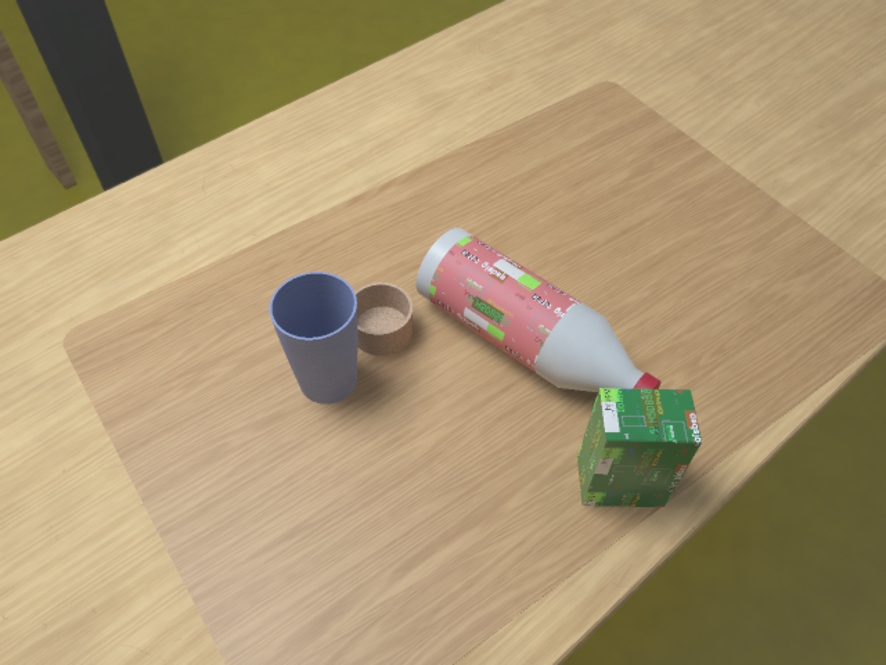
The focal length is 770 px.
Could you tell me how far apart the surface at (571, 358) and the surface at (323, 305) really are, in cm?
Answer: 20.2 cm
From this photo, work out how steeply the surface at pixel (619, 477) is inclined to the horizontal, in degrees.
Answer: 90°
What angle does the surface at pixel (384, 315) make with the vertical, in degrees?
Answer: 89°
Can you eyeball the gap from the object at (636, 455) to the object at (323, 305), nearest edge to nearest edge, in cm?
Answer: 18.5 cm
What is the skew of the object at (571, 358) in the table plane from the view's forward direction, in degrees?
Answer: 51°
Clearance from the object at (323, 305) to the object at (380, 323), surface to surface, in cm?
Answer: 1.2 cm
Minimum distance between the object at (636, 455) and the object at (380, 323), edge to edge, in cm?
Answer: 17.6 cm
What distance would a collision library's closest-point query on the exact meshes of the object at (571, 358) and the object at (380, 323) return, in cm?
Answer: 1.1 cm
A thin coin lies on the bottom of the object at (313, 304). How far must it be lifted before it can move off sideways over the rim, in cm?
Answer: 9.4 cm
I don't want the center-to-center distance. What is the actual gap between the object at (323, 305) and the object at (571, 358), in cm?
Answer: 7.8 cm
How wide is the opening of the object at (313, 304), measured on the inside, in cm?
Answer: 6.1 cm
